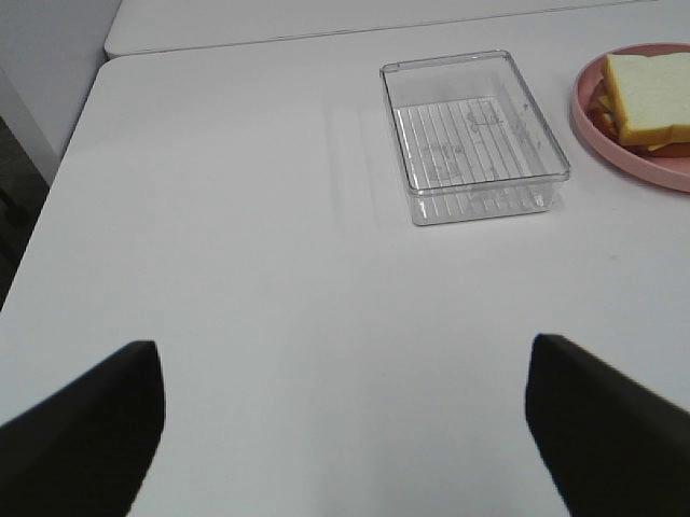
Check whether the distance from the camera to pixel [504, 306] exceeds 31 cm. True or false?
True

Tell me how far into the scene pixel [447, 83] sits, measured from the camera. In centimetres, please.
56.7 cm

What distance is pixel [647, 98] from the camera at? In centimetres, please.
48.8 cm

